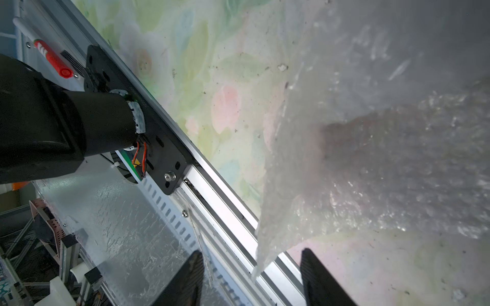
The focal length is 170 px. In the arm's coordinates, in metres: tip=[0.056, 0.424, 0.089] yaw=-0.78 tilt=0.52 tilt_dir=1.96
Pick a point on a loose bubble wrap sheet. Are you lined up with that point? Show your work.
Loose bubble wrap sheet: pixel (371, 159)
Spot straight below the gripper: (284, 195)
Error right in the image ~ 0.060 m
Error up in the image ~ 0.041 m
Image right, in the arm's axes = (cos(yaw), sin(yaw)) = (cos(-0.78), sin(-0.78)) = (0.711, -0.703)
Image up, in the arm's axes = (-sin(yaw), cos(yaw)) = (0.703, 0.711)
Move = error right * image right + error up * image up = 0.060 * (0.711, -0.703) + 0.041 * (0.703, 0.711) = (0.071, -0.013) m
Goal = tip + move = (0.056, 0.424) + (0.071, -0.013) = (0.127, 0.411) m
Distance to move = sqrt(0.071**2 + (-0.013)**2) = 0.072 m
Lined up (within 0.02 m)? 0.072 >= 0.02, so no
